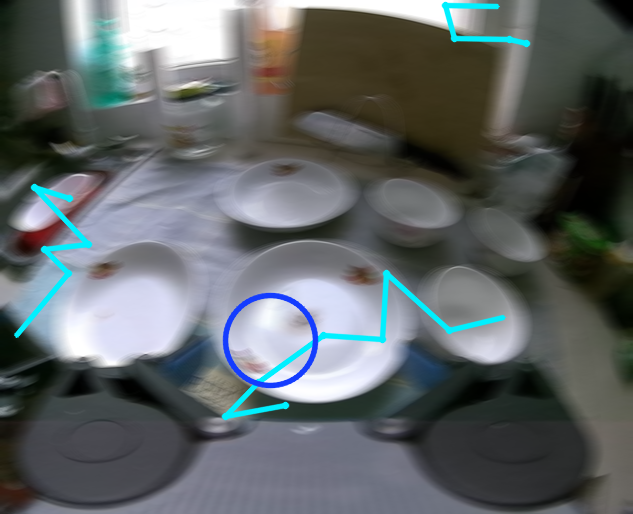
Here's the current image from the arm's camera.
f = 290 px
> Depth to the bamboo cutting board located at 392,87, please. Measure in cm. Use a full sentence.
From the lens, the bamboo cutting board located at 392,87 is about 38.5 centimetres away.
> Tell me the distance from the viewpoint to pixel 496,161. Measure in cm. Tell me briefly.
The z-distance from the camera to pixel 496,161 is 41.2 centimetres.
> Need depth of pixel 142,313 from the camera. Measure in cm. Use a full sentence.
From the viewpoint of this photo, pixel 142,313 is 28.1 centimetres away.
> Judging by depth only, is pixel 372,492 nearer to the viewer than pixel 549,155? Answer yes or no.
Yes.
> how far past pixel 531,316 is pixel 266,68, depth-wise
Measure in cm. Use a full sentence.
The depth of pixel 266,68 exceeds that of pixel 531,316 by 17.8 centimetres.
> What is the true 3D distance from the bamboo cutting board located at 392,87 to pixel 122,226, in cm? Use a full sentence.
Measured in 3D, the distance from the bamboo cutting board located at 392,87 to pixel 122,226 is 46.9 centimetres.
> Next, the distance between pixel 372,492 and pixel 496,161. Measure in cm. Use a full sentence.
Measured point to point, pixel 372,492 and pixel 496,161 are 54.1 centimetres apart.
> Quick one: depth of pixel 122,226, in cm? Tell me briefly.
The distance between the lens and pixel 122,226 is 38.7 centimetres.
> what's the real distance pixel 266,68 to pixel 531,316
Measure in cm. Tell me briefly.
distance from pixel 266,68 to pixel 531,316 is roughly 60.0 centimetres
